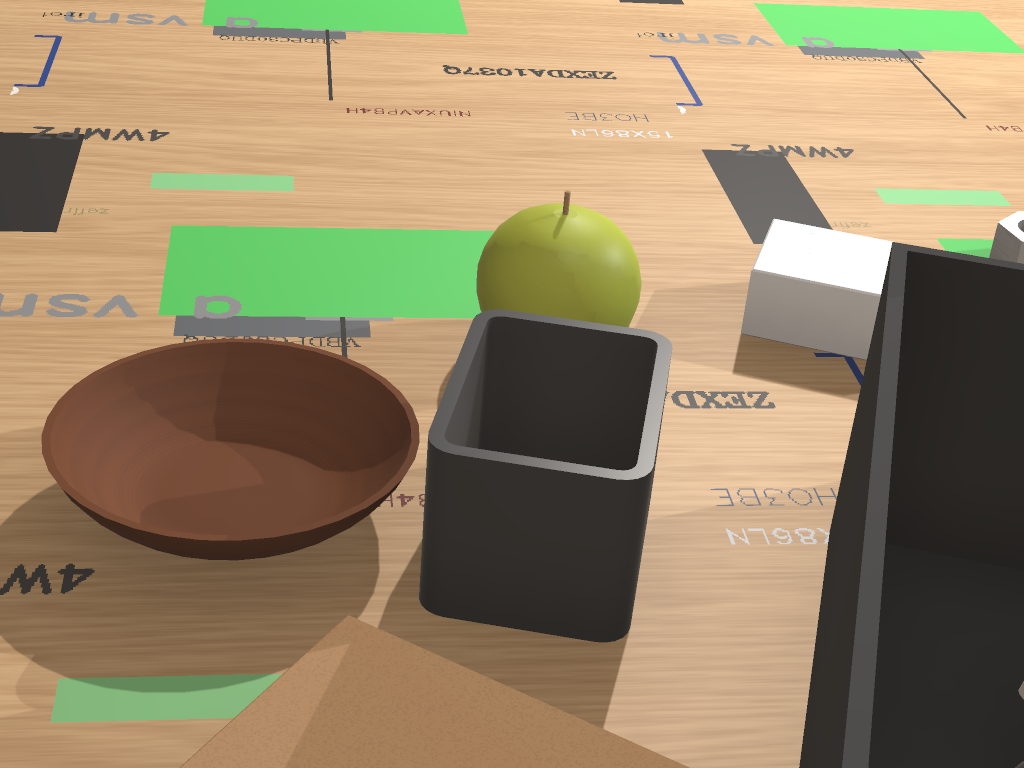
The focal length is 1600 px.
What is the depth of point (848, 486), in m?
0.517
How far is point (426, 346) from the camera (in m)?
0.695
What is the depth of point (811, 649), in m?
0.538
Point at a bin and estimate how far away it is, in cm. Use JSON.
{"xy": [540, 511], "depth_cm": 51.0}
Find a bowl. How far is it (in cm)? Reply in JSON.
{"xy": [230, 446], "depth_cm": 61.0}
